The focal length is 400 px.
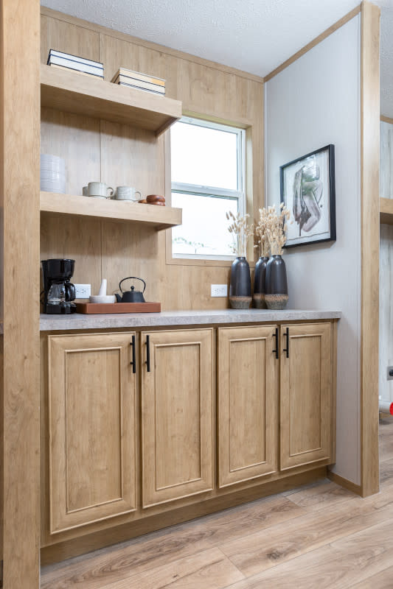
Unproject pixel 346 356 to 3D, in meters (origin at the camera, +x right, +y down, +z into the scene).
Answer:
(0.86, 0.36, 2.27)

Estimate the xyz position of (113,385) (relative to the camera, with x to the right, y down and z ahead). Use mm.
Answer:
(-355, 392, 1704)

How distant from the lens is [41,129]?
212cm

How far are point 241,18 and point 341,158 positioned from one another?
3.26ft

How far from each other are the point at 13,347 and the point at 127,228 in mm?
1139

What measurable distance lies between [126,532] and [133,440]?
45 cm

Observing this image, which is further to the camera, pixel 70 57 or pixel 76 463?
pixel 70 57

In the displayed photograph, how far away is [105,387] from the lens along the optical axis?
1.68m

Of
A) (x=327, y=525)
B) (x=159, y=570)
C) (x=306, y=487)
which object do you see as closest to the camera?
(x=159, y=570)

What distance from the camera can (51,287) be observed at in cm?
197

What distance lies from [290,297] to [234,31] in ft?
5.56

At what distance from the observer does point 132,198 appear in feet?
7.02

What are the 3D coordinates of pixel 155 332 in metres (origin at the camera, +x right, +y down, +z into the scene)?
(-0.19, 0.17, 1.78)

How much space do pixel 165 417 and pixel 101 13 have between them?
2199 millimetres

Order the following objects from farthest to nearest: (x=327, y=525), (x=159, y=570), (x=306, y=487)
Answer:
(x=306, y=487), (x=327, y=525), (x=159, y=570)

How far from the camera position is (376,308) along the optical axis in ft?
7.28

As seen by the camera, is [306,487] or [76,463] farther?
[306,487]

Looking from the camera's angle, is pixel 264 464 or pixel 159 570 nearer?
pixel 159 570

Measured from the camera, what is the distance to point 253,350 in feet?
6.74

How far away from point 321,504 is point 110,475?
1150 millimetres

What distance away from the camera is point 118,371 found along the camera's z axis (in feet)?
5.61

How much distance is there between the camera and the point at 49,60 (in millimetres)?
1914

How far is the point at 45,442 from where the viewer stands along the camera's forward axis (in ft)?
5.12
